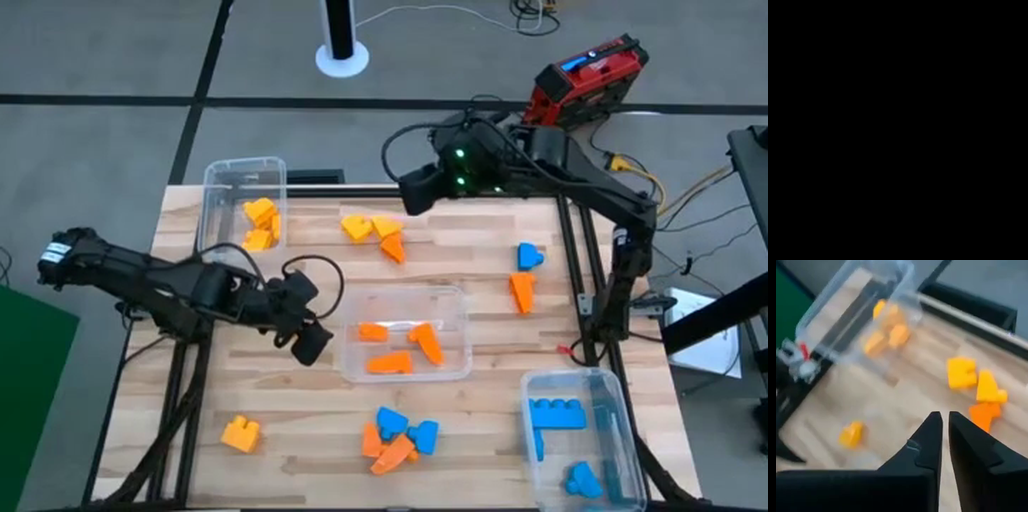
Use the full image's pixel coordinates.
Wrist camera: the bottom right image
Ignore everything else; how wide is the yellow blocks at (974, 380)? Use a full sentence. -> The physical width of the yellow blocks at (974, 380) comes out to 6.1 centimeters.
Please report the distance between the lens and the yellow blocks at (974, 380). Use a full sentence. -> Measured from the camera, the yellow blocks at (974, 380) is 47.1 centimeters away.
